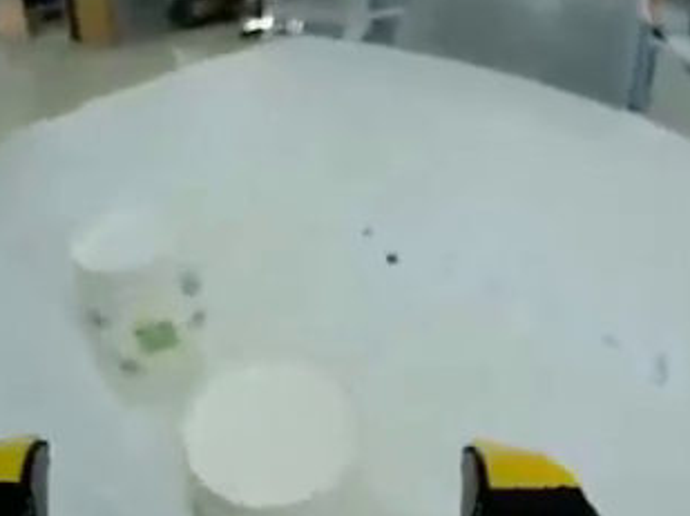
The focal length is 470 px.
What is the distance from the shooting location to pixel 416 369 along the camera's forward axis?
0.244 meters

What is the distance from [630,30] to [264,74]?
0.634 m

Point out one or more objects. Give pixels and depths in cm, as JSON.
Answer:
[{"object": "white desk", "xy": [516, 255], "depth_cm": 33.1}]

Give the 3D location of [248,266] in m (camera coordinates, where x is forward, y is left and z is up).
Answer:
(0.305, 0.062, -0.006)

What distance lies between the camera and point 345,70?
0.709 metres

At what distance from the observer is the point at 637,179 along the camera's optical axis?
0.462 m

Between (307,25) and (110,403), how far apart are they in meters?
1.958

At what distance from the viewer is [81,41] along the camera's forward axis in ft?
13.654

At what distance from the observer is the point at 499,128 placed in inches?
21.11

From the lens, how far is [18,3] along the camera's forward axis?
12.885ft

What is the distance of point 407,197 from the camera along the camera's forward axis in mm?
389

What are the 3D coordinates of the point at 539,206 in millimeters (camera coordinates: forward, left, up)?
(392, -172, 43)

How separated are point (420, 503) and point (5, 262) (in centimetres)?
32.0

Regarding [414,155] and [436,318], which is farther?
[414,155]

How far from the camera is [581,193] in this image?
1.377 feet

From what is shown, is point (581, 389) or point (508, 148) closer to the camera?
point (581, 389)

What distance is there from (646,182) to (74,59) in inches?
193.11

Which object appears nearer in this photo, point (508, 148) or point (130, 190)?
point (130, 190)
